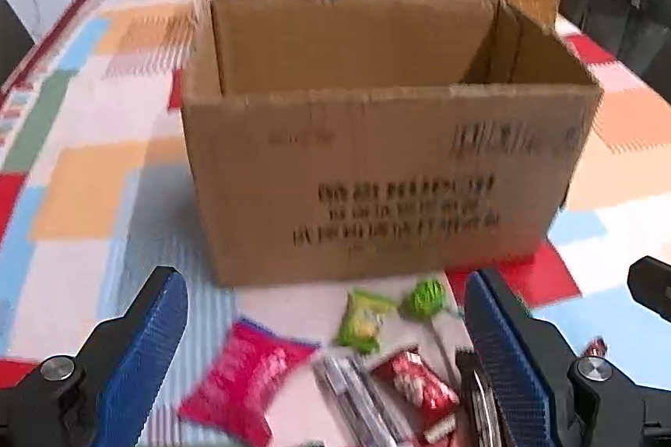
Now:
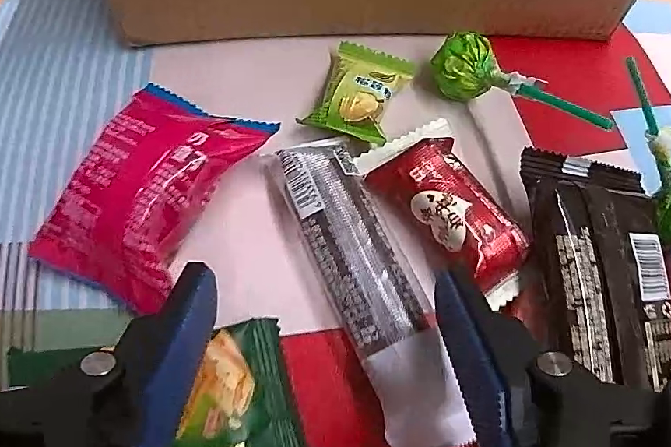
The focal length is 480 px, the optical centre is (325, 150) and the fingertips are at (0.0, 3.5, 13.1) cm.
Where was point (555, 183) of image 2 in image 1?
[474, 367]
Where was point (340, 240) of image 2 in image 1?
[356, 403]
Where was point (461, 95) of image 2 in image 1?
[425, 316]
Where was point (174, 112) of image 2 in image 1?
[264, 336]
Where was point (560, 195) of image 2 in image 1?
[476, 374]
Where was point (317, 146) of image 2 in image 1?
[343, 355]
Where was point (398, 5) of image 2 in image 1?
[388, 261]
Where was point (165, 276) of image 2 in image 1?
[267, 424]
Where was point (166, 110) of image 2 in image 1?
[259, 336]
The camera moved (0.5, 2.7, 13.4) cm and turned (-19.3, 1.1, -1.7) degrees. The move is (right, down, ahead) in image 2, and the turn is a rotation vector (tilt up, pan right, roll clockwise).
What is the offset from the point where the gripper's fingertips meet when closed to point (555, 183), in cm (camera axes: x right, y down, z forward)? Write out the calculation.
Match in image 1: (474, 367)
Lens distortion: large, but it mostly cancels out here
With the camera's turn undone = (474, 367) rotated by (19.3, -1.1, 1.7) degrees = (448, 195)
Shift in x = 448 - 555 = -107 px
Pixels from centre = 448 - 325 = 123 px
Depth = (focal length * move right - pixels from centre * move ahead) / shift = (480 * 0.5 - 123 * 13.4) / (-107) = (240 - 1648.2) / (-107) = -1408.2 / (-107) = 13.2 cm
Right of the camera: about 6.9 cm
Down from the camera: about 1.0 cm
From the fingertips = (right, down, depth) - fingertips = (6.9, 1.0, 13.2) - (0.0, 3.5, 13.1) = (6.9, -2.5, 0.1) cm
Between the fingers? no
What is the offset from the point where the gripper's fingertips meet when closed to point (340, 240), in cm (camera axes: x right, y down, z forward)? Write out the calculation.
Match in image 1: (356, 403)
Lens distortion: too large to triangulate
Depth: about 13.5 cm
Right of the camera = (x - centre x) * depth / focal length = (340 - 325) * 13.5 / 480 = 0.4 cm
Down from the camera = (y - centre y) * depth / focal length = (240 - 150) * 13.5 / 480 = 2.5 cm
From the fingertips = (right, down, depth) - fingertips = (0.4, 2.5, 13.5) - (0.0, 3.5, 13.1) = (0.4, -1.0, 0.4) cm
Between the fingers? maybe
